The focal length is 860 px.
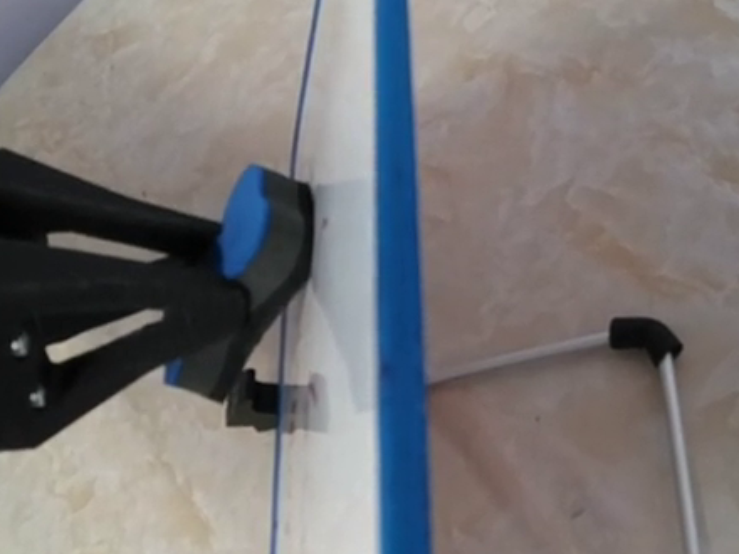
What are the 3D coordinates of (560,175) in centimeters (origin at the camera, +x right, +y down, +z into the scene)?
(7.5, -4.0, 33.3)

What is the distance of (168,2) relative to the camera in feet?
1.844

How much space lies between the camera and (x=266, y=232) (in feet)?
0.750

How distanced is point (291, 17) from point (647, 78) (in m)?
0.223

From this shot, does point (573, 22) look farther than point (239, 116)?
No

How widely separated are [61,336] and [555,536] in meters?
0.169

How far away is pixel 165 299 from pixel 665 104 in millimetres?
210

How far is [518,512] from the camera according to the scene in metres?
0.275

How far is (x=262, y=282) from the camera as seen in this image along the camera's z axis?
237mm

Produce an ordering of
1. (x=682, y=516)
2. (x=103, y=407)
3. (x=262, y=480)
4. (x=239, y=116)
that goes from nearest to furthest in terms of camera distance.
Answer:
1. (x=682, y=516)
2. (x=262, y=480)
3. (x=103, y=407)
4. (x=239, y=116)

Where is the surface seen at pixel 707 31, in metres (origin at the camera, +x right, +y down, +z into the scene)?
(0.139, -0.102, 0.332)

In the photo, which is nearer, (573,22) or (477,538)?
(477,538)

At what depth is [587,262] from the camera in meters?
0.309

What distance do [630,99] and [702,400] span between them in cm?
13.2

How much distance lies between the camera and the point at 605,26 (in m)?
0.360

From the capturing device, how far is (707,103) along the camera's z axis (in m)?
0.315

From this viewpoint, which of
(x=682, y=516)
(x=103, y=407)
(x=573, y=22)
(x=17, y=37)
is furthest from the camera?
(x=17, y=37)

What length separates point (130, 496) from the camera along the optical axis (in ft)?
1.194

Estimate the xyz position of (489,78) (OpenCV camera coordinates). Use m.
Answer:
(0.054, -0.089, 0.378)

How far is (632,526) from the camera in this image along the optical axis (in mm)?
254

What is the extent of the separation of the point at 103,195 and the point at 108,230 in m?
0.011

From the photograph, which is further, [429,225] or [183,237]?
[429,225]

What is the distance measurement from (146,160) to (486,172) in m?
0.219
